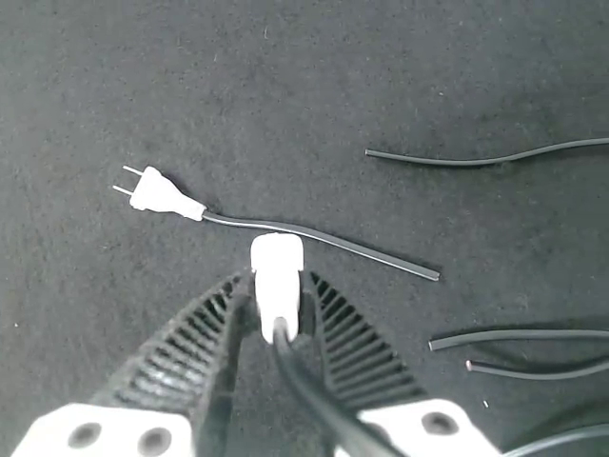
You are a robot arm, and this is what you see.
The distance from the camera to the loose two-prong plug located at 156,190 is 0.241 metres.
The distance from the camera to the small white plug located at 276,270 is 0.129 metres.
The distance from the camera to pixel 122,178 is 0.252 metres.
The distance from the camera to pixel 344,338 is 0.104 metres.
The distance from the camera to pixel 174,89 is 0.251 metres.
